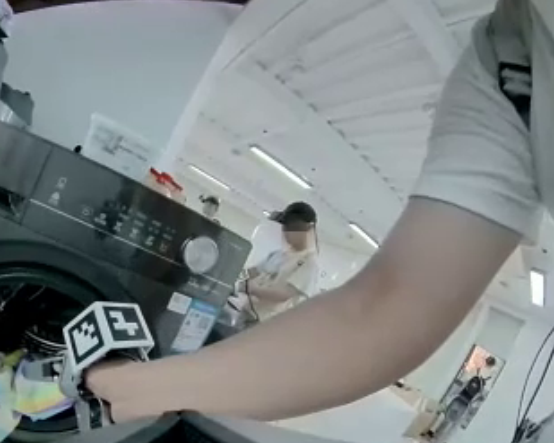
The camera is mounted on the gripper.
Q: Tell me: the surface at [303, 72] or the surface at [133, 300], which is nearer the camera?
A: The surface at [133, 300]
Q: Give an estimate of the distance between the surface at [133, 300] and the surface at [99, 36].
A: 1.88 metres
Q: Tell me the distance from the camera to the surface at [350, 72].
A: 2.34 metres
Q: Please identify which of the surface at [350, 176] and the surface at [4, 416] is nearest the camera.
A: The surface at [4, 416]
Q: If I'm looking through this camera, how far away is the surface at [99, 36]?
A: 1.38 metres
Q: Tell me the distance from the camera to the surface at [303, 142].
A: 3.59 metres
